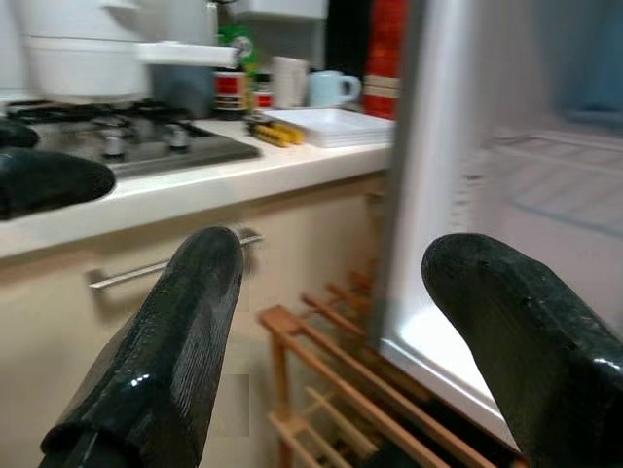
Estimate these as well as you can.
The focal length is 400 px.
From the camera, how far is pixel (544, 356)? 6.2 cm
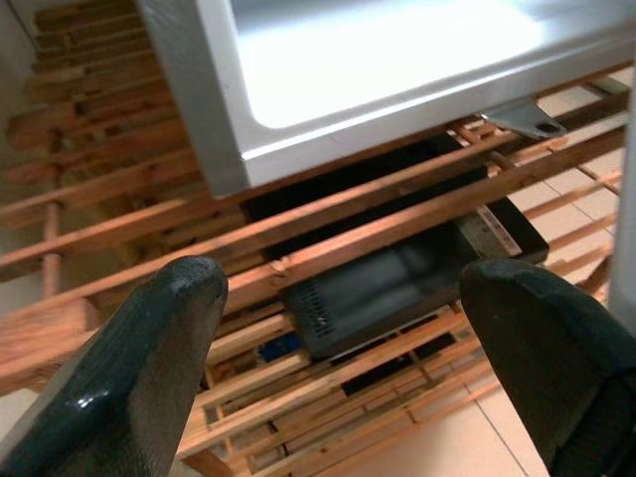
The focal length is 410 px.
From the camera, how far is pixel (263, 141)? 19.5 cm
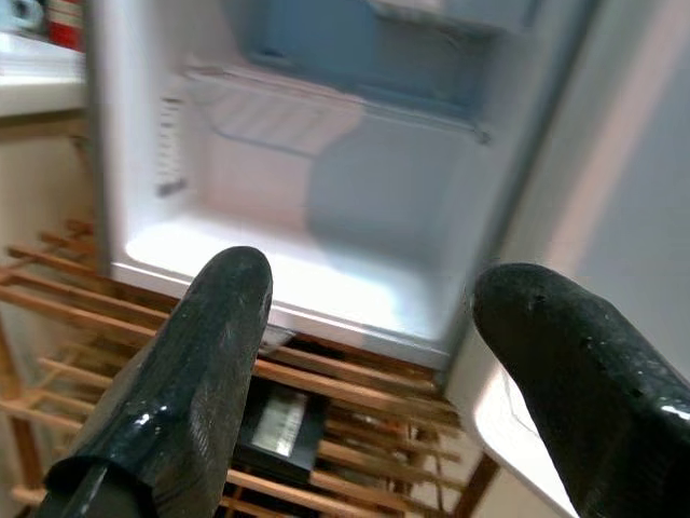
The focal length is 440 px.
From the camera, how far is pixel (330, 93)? 53.0 cm
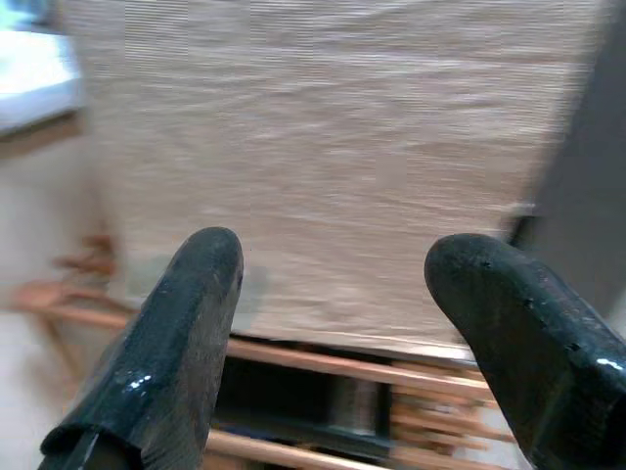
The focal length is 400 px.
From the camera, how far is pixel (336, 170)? 24.7 cm
